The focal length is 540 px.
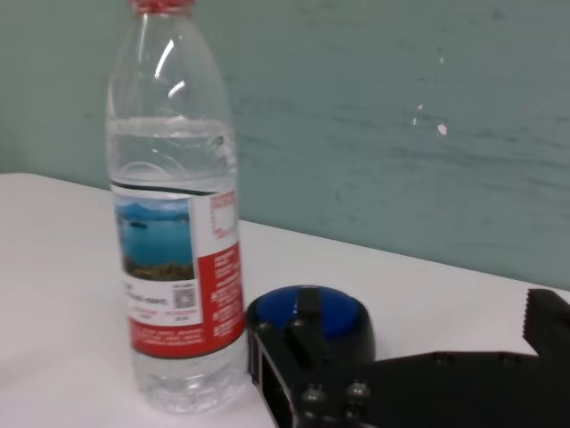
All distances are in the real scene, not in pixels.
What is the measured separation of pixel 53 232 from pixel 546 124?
501mm

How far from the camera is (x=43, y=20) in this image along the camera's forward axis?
0.777m

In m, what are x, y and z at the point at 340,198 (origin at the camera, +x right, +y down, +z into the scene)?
(0.049, -0.024, 0.553)

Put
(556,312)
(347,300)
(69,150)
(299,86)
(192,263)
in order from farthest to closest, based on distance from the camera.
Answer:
(69,150)
(299,86)
(347,300)
(192,263)
(556,312)

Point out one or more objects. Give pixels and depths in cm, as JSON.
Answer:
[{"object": "button", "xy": [340, 314], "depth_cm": 32.1}, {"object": "bottle", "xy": [174, 224], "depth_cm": 25.3}]

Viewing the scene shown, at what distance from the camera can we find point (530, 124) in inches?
17.02

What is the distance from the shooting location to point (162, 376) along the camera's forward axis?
0.909ft

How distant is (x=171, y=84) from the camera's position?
0.249 meters

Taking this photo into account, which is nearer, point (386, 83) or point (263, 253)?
point (386, 83)

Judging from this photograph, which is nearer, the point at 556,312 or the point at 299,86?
the point at 556,312

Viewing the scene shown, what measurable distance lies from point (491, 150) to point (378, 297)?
15.7 centimetres

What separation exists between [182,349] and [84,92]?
59.9cm

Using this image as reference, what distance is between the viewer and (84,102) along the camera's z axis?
0.768 meters

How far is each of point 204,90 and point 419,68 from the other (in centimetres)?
27.4

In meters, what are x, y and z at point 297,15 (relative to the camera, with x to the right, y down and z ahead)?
(0.005, -0.202, 0.532)

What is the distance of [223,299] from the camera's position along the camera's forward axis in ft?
0.903

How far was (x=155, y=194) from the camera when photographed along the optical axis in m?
0.249

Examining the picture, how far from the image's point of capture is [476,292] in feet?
1.442
